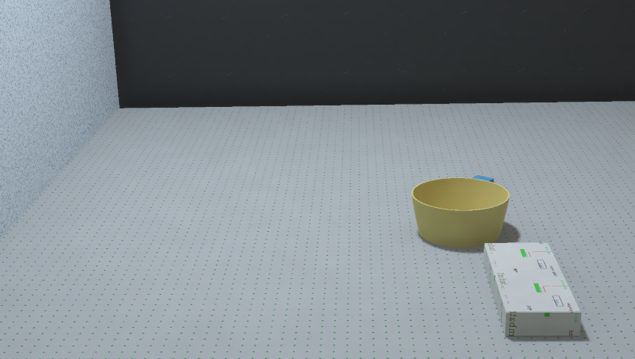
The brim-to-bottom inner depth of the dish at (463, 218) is 39 mm.
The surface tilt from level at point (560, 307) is 0°.
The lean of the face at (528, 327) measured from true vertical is 0°.
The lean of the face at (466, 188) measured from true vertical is 9°.
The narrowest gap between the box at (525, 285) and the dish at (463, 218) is 42 mm.
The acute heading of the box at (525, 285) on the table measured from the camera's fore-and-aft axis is 3°.
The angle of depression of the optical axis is 19°.
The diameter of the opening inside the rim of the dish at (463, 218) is 108 mm.
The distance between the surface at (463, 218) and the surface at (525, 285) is 152 mm.
